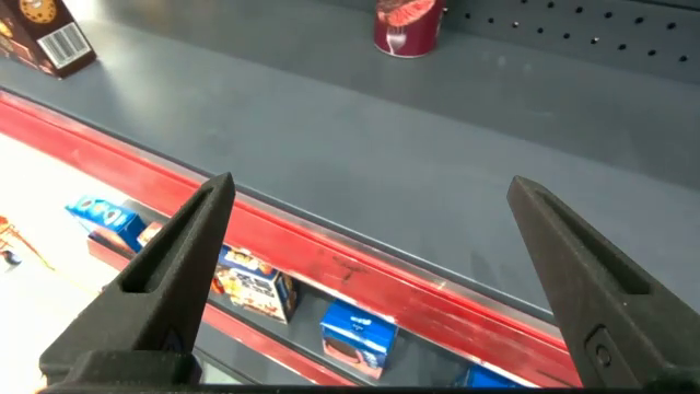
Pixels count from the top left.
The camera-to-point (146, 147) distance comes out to 28.4 centimeters.
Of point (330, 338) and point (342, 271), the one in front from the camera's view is point (342, 271).
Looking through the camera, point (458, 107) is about 31.6 centimeters away.
